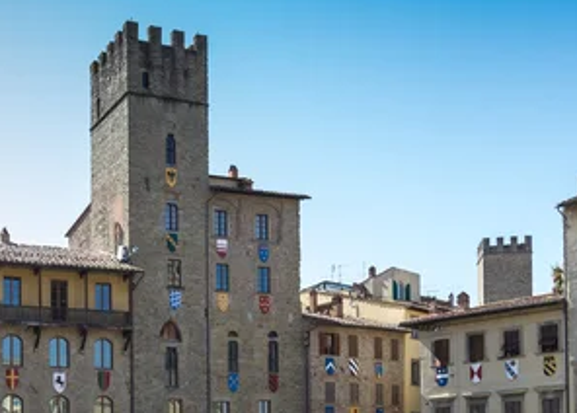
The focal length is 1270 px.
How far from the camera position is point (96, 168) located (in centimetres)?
6790

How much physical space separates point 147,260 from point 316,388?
38.3 ft

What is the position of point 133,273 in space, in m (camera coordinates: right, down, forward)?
(-7.54, 3.26, 61.72)

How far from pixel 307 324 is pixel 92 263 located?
12805 mm

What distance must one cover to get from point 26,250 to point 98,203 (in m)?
7.17

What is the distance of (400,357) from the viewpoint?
2851 inches

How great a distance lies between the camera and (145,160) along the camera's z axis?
211 ft

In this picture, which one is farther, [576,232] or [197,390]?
[197,390]

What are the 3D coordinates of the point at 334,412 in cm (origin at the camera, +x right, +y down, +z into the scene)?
(244, 1092, 6765)

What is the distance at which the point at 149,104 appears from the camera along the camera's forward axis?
215 ft

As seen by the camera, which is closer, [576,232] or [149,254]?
[576,232]

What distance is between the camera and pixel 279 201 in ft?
222

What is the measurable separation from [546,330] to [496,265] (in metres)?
26.4

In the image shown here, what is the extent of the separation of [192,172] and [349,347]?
13.0 meters

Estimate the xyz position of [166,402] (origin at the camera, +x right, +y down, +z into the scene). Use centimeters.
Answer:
(-598, 964, 6216)

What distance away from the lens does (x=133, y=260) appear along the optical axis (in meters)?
62.7

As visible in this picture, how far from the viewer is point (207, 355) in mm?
63910

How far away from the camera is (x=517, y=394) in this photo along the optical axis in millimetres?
54768

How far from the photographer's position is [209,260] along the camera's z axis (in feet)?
213

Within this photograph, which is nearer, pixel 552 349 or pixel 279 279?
pixel 552 349

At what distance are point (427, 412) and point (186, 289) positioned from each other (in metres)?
13.6
